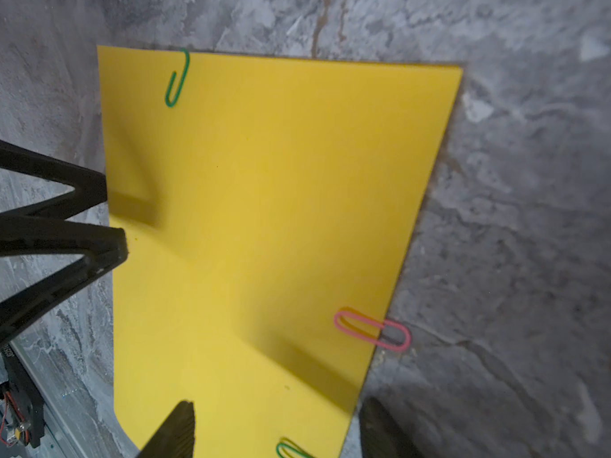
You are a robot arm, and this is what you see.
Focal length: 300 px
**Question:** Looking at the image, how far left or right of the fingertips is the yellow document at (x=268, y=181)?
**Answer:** 5 millimetres to the left

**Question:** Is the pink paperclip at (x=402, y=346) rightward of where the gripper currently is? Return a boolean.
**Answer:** true

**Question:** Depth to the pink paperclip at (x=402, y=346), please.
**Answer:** about 87 millimetres

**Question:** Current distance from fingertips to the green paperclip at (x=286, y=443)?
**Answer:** about 32 millimetres

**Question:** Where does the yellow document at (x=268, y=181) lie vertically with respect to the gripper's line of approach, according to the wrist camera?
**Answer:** 61 millimetres up

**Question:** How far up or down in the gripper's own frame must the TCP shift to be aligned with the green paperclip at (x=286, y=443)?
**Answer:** 30 millimetres down

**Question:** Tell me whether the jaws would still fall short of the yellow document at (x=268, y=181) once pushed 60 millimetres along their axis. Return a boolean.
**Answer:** false

